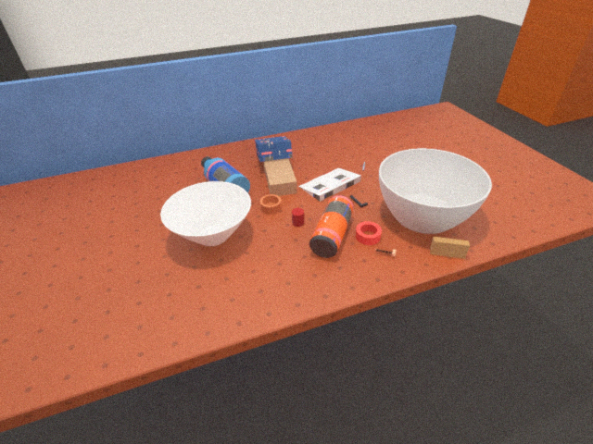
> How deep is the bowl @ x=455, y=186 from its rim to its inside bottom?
About 9 cm
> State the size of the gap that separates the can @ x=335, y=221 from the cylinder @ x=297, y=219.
About 4 cm
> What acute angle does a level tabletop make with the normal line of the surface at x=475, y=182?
About 16 deg
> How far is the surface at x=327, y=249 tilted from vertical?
About 0 deg
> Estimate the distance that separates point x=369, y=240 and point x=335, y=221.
About 7 cm
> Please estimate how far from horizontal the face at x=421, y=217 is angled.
About 71 deg
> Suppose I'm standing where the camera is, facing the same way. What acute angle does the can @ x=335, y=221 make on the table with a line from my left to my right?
About 70 deg
